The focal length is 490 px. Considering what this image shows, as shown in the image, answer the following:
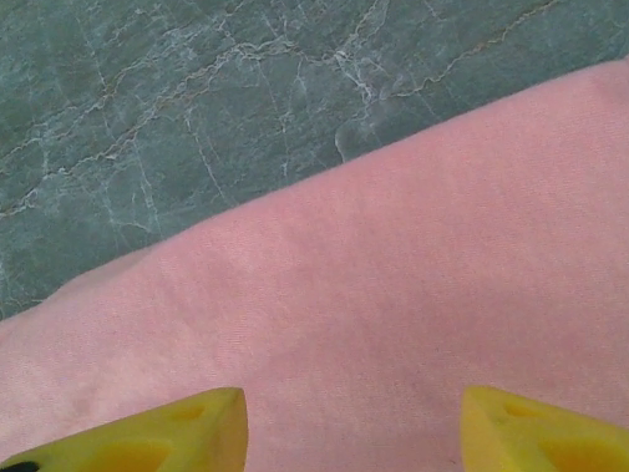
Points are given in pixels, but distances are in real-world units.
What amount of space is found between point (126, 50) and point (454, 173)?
0.400 feet

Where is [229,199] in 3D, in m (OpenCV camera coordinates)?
(-0.026, -0.011, 0.153)

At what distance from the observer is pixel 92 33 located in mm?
176

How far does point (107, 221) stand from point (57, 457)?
112 mm

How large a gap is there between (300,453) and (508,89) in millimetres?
114

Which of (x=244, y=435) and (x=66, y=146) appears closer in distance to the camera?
(x=244, y=435)

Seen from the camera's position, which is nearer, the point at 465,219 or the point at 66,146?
the point at 465,219

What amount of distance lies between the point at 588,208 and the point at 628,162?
13 millimetres

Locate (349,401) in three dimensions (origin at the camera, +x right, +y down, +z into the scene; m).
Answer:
(0.010, 0.045, 0.132)

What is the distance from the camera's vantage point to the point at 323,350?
0.445 ft

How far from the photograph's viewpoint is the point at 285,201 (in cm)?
12.9

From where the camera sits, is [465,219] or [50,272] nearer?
[465,219]

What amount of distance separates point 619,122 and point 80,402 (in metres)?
0.169

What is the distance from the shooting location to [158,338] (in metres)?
0.150

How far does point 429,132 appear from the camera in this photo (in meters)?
0.118

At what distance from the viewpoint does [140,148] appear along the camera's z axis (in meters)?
0.165

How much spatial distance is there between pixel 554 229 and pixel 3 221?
186 millimetres

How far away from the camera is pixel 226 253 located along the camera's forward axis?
136 mm

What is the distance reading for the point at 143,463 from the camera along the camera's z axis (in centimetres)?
7.4

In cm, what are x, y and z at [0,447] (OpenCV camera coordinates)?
(-10.2, 6.9, 16.7)

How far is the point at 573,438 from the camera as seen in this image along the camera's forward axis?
68mm

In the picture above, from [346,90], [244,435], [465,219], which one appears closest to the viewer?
[244,435]

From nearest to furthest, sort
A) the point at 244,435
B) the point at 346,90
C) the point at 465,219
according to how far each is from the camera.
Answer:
the point at 244,435 < the point at 465,219 < the point at 346,90
